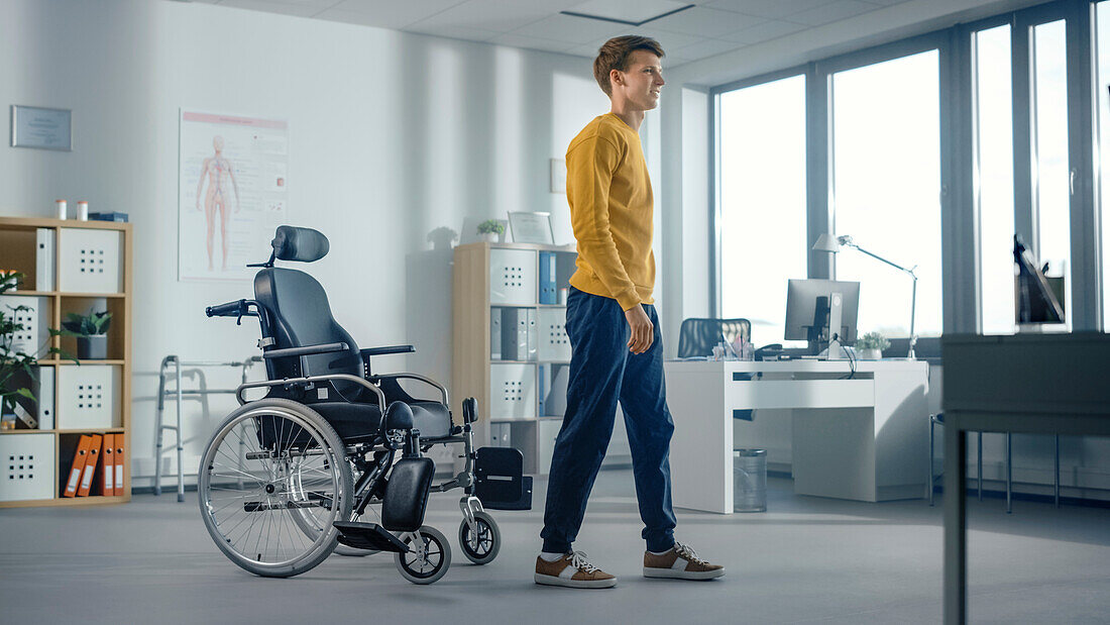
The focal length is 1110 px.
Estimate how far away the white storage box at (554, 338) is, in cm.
653.9
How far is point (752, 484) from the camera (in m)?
4.777
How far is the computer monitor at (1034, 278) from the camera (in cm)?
175.8
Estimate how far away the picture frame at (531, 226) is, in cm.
669.1
